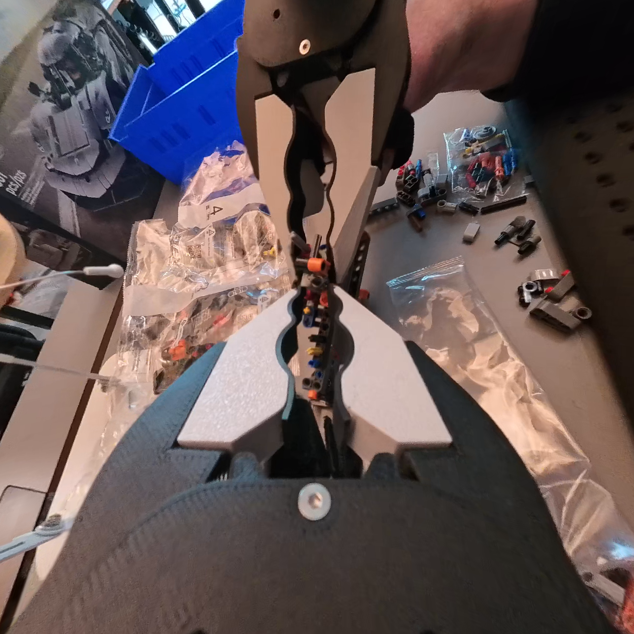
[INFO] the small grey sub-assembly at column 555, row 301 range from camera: 18 cm
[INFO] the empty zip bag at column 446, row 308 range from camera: 20 cm
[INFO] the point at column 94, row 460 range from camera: 26 cm
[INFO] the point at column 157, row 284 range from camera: 31 cm
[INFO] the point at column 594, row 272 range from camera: 16 cm
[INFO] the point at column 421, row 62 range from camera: 15 cm
